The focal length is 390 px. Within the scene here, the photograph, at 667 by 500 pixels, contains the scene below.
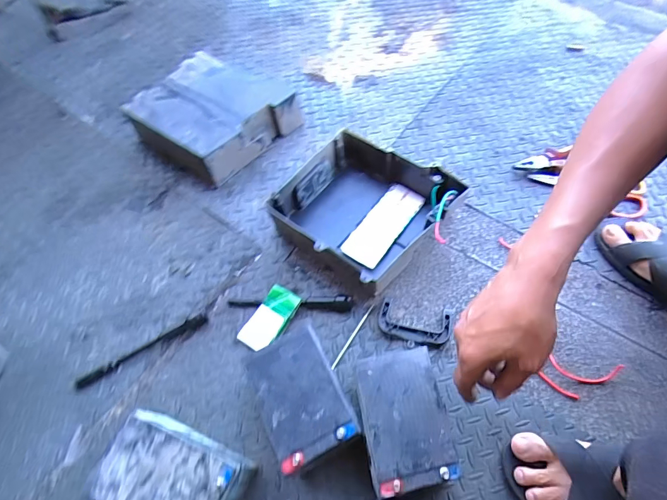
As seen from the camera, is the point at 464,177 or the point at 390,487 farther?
the point at 464,177

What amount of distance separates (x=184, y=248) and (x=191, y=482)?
38.7 centimetres

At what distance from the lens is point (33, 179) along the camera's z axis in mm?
823

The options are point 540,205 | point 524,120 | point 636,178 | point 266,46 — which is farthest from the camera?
point 266,46

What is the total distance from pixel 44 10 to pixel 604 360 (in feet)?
4.607

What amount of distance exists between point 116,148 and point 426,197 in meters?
0.641

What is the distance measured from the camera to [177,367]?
61.6 cm

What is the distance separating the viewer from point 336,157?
29.21 inches

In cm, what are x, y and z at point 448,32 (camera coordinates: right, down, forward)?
(28.3, -53.2, 93.1)

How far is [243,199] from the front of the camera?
75.7cm

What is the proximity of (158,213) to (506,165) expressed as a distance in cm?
66.1

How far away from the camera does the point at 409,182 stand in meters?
0.699

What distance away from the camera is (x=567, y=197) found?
313 millimetres

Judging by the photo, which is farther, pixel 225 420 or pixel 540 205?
pixel 540 205

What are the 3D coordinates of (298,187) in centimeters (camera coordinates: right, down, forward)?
(-5.8, -11.0, 68.8)

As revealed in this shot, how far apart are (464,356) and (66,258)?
0.694 metres

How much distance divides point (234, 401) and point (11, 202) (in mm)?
591

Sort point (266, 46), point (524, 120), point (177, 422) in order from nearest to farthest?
point (177, 422) → point (524, 120) → point (266, 46)

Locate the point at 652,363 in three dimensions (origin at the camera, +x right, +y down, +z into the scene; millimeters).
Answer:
(465, 166, 529)

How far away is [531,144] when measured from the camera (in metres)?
0.728

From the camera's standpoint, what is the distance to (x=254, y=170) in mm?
789

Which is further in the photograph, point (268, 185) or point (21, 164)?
point (21, 164)

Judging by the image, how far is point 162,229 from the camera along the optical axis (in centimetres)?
74.4
